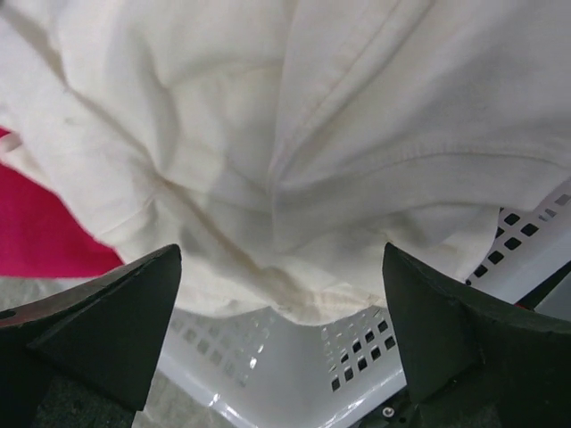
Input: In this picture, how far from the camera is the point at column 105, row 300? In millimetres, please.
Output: 92 mm
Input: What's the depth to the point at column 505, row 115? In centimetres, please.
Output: 12.8 cm
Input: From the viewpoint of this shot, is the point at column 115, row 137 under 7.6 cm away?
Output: no
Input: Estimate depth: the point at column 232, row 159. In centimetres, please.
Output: 15.0 cm
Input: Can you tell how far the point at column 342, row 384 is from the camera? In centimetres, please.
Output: 20.0 cm
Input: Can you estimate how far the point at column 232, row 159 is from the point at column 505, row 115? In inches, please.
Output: 4.2 in
